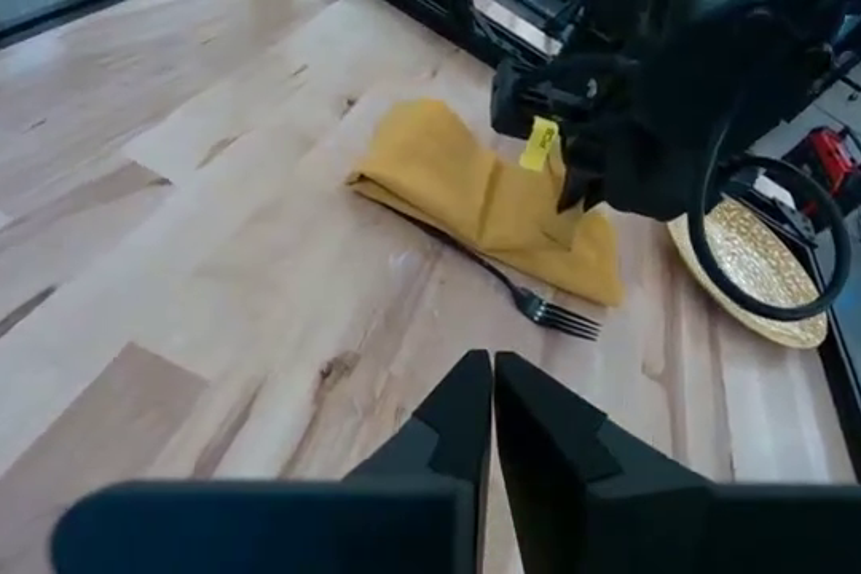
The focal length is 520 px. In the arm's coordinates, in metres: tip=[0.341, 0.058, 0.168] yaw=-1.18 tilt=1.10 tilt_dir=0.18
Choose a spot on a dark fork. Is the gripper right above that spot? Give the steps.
Dark fork: at (547, 313)
Where the gripper would land: (312, 559)
Offset right in the image ≈ 0.147 m
Offset up in the image ≈ 0.182 m
Image right, in the arm's axes = (cos(yaw), sin(yaw)) = (cos(-1.18), sin(-1.18)) = (0.381, -0.925)
Image up, in the arm's axes = (-sin(yaw), cos(yaw)) = (0.925, 0.381)
Move = offset right * image right + offset up * image up = 0.147 * (0.381, -0.925) + 0.182 * (0.925, 0.381) = (0.224, -0.067) m
New position = tip + move = (0.341, 0.058) + (0.224, -0.067) = (0.565, -0.009) m
Distance to move = sqrt(0.224^2 + (-0.067)^2) = 0.234 m
Lined up (within 0.02 m)? 0.234 >= 0.02, so no
